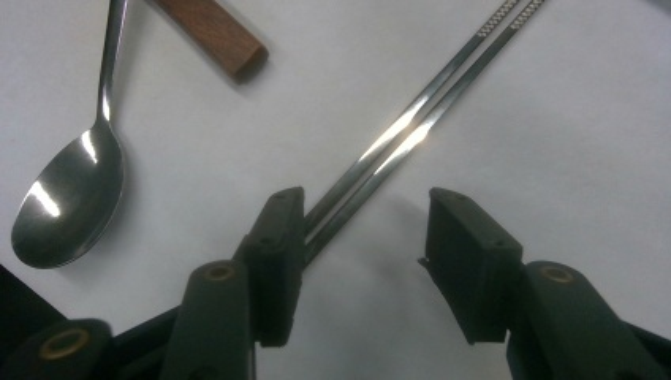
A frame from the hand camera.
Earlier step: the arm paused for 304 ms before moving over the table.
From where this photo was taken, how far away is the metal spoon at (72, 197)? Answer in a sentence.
The estimated depth of the metal spoon at (72, 197) from the camera is 115 mm.
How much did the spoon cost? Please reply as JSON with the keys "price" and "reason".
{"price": null, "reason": "The photo can't show what the spoon cost."}
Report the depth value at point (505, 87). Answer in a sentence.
Point (505, 87) has a depth from the camera of 121 mm.
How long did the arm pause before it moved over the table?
It paused for 304 ms.
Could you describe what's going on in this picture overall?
Two dark gripper fingers reach in from the bottom over a plain pale surface. A shiny metal spoon lies on the left, a pair of metal chopsticks with textured ends runs diagonally toward the top, and the end of a brown wooden piece pokes in at the top left.
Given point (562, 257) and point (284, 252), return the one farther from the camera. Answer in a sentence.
Looking at point (562, 257) and point (284, 252), the one further back is point (562, 257).
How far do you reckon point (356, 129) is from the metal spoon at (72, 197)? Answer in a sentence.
Point (356, 129) and the metal spoon at (72, 197) are 100 mm apart.
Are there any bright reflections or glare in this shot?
Yes, bright highlights show on the shiny metal utensils.
